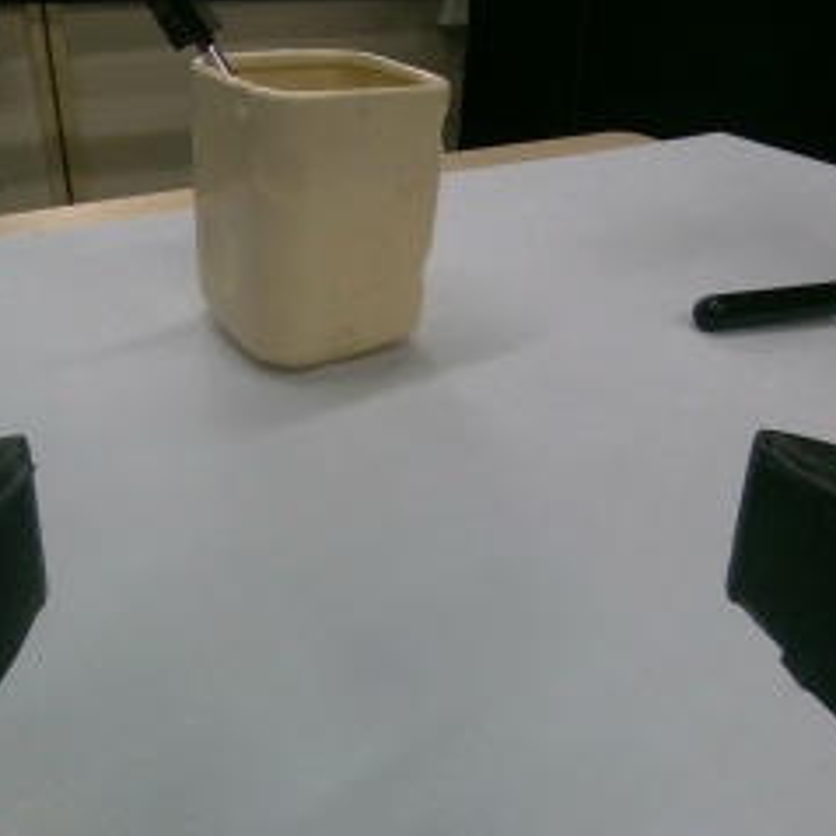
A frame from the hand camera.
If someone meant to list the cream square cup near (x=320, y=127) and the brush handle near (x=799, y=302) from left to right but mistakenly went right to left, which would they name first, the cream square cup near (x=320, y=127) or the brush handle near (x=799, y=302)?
the brush handle
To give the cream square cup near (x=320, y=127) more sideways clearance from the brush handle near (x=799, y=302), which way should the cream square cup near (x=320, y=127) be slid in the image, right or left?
left
